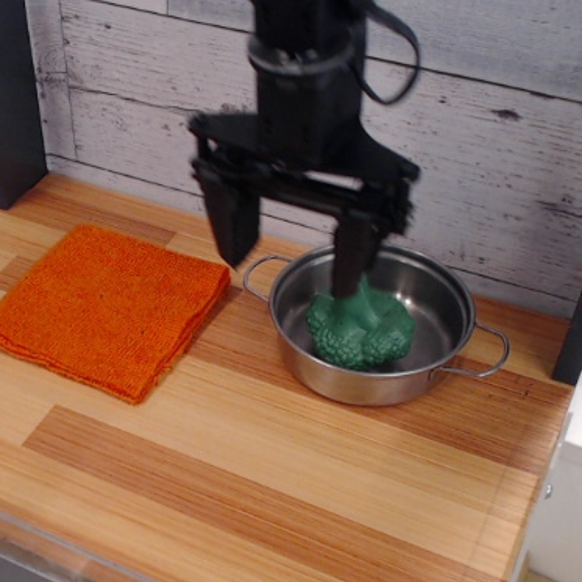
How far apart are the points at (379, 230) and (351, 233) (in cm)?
1.3
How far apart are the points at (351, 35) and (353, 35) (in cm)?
0.2
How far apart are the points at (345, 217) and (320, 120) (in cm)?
4.2
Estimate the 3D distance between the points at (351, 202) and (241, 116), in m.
0.06
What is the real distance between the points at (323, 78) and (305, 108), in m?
0.02
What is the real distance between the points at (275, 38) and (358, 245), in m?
0.09
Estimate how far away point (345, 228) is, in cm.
39.3
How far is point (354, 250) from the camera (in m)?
0.40
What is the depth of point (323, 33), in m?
0.34
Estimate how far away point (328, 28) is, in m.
0.34
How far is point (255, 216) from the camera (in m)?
0.45
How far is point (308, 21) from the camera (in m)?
0.34
